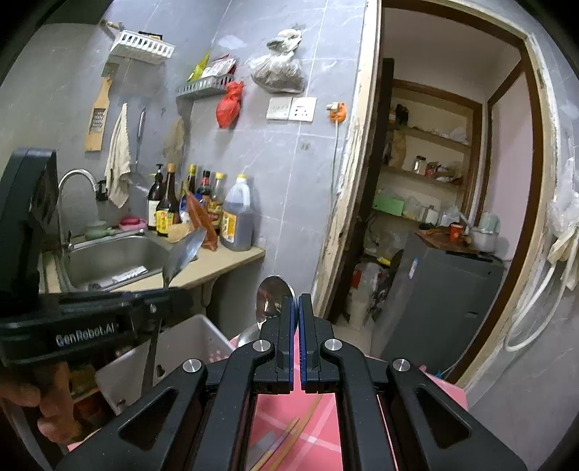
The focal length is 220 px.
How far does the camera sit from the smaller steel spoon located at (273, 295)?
Relative to the camera, the smaller steel spoon located at (273, 295) sits at a depth of 13.2 centimeters.
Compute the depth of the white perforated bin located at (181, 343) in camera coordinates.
In camera coordinates, the white perforated bin located at (181, 343) has a depth of 15.9 centimeters.
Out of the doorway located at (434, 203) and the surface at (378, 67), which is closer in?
The doorway located at (434, 203) and the surface at (378, 67) differ in depth, and the closer of them is the surface at (378, 67).
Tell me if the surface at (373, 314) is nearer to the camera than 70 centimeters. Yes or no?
no
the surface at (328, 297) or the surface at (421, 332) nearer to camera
Of the surface at (328, 297) and the surface at (421, 332), the lower depth value goes to the surface at (328, 297).
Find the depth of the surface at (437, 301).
The z-distance from the camera to the surface at (437, 301) is 86.0 centimeters.
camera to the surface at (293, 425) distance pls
The range from the camera to the surface at (293, 425) is 21.3 centimeters.
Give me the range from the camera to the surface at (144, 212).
The surface at (144, 212) has a depth from the camera of 79.7 centimeters.
